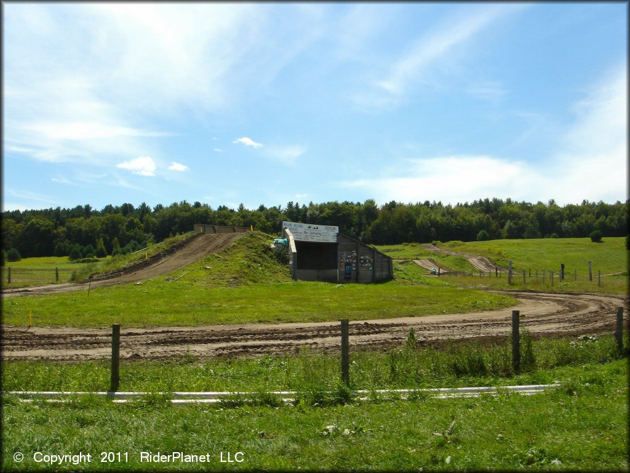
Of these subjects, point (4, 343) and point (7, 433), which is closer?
point (7, 433)

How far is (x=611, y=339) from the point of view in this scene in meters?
12.3

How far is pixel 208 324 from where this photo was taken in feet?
57.7

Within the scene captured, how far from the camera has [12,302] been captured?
916 inches

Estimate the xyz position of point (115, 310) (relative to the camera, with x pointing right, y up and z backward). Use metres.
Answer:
(-9.36, -3.46, -20.42)

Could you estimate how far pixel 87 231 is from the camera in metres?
63.4

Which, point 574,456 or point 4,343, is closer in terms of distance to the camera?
point 574,456

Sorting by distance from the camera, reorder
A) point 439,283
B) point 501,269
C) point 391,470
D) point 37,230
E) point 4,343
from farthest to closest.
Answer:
point 501,269
point 439,283
point 37,230
point 4,343
point 391,470

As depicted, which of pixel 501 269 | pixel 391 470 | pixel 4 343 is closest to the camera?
pixel 391 470

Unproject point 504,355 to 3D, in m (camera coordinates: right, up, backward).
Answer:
(4.17, -2.62, -9.54)

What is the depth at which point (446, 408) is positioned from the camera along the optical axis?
709cm

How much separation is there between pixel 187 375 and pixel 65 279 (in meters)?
34.6

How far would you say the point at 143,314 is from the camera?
63.3 ft

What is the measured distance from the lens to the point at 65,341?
13.8 metres

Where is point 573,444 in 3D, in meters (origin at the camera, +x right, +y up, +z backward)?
(3.20, -2.58, -5.38)

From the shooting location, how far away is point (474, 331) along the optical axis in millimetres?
16438

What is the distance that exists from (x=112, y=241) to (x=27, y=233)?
4807 cm

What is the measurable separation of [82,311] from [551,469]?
2002 cm

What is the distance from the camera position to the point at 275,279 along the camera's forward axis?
36625 millimetres

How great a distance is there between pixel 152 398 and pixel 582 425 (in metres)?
6.70

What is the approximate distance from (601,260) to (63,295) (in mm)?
58959

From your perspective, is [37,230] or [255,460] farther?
[37,230]

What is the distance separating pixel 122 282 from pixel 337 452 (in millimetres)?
29551
